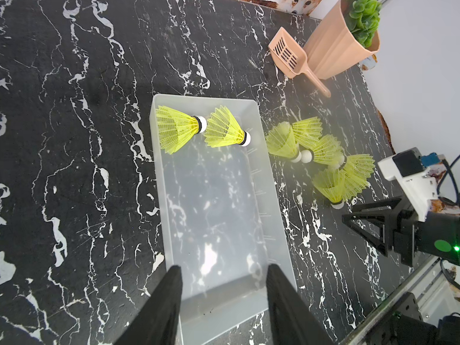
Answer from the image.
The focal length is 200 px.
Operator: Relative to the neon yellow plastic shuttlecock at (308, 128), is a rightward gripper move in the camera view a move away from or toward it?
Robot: Toward
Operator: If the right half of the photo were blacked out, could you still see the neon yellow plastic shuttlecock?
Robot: No
